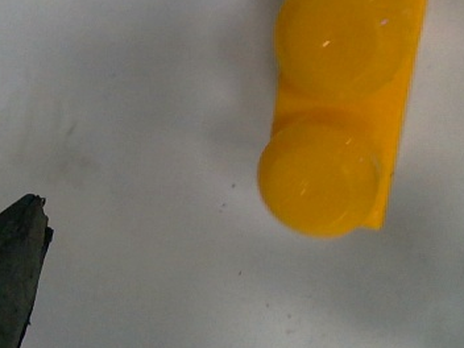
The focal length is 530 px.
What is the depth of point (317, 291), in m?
0.193
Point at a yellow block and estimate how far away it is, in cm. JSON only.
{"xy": [352, 17], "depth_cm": 11.3}
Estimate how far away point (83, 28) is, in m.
0.213
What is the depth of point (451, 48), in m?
0.156
